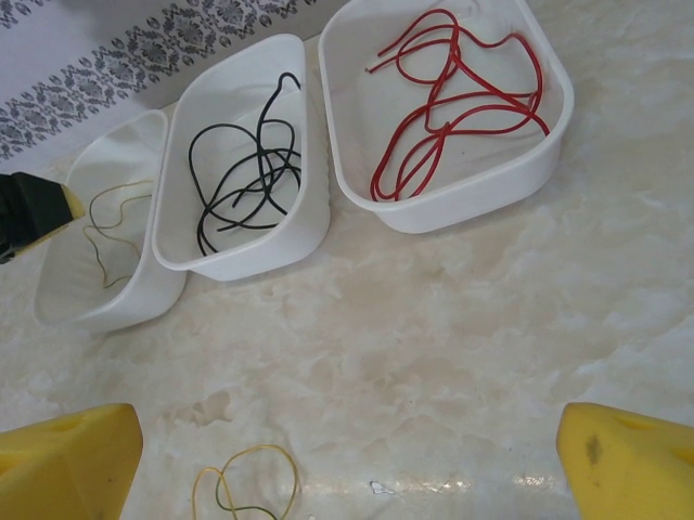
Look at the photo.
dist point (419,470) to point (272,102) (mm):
402
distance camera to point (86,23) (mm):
495
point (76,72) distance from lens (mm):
553
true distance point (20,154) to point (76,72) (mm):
230
